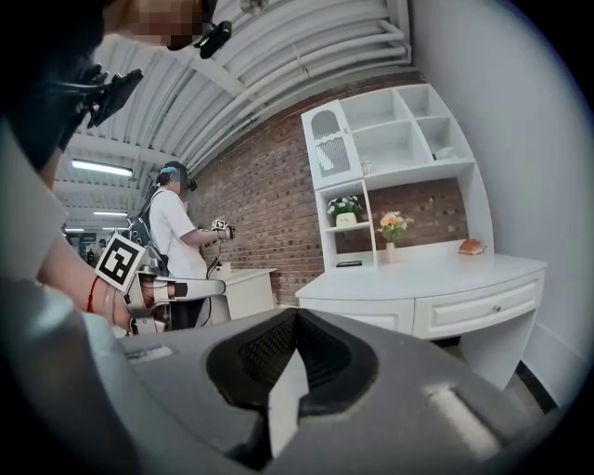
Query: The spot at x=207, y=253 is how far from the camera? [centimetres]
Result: 197.6cm
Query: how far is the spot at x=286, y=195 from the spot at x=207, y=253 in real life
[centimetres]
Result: 161.0cm
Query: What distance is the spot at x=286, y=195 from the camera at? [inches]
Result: 51.2in
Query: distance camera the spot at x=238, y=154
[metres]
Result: 1.646m
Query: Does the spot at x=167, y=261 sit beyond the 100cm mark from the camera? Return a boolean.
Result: false
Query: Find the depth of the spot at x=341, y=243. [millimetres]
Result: 1062mm
